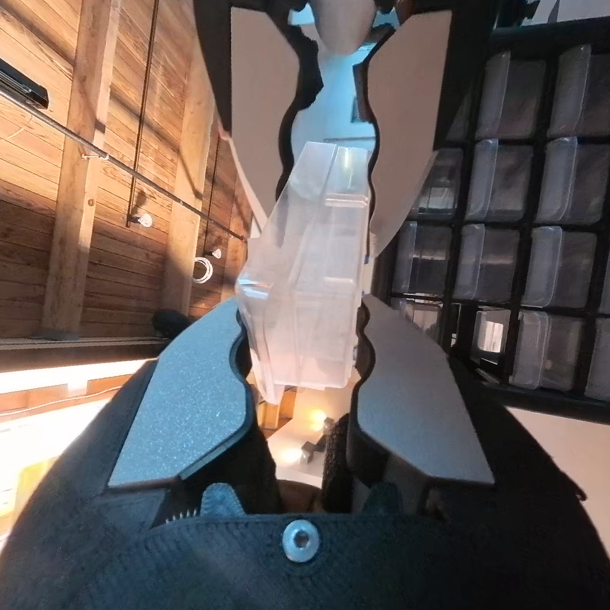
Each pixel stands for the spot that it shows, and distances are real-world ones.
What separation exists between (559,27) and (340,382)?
0.28m

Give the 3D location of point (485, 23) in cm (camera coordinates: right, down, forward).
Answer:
(5.9, -9.1, 10.9)

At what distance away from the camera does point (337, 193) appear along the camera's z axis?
14.3 cm

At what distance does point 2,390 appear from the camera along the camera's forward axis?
1.59 m

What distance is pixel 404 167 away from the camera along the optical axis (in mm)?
134

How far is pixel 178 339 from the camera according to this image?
100 millimetres

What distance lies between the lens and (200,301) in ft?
14.18

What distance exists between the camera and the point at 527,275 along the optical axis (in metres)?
0.24

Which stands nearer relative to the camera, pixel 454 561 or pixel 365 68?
pixel 454 561

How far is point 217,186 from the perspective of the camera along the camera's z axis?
4456 mm

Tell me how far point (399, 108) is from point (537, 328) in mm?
190

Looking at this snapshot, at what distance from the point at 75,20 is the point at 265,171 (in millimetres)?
3583

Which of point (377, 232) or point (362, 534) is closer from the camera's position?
point (362, 534)

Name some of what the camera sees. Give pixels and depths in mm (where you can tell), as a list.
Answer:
- black cabinet (561, 217): 227 mm
- clear plastic drawer (307, 271)

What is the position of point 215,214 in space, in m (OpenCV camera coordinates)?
(-1.233, -1.226, 4.459)

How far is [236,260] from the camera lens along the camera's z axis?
4.83 meters

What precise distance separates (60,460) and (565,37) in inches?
13.82
